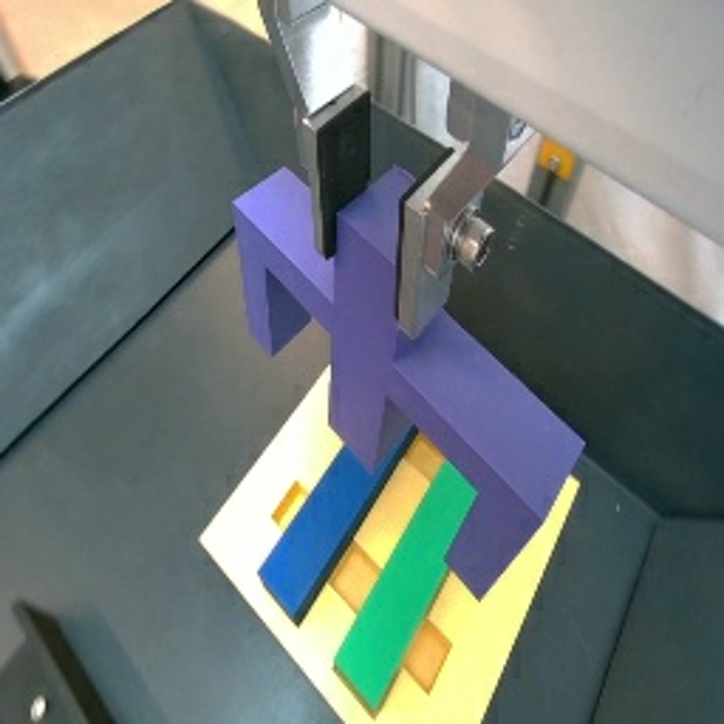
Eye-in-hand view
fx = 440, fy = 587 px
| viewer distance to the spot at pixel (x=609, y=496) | 430 mm |
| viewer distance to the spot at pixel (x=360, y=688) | 293 mm |
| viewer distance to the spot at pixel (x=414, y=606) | 314 mm |
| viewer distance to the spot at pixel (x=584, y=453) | 448 mm |
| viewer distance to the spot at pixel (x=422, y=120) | 553 mm |
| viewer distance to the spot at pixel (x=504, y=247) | 421 mm |
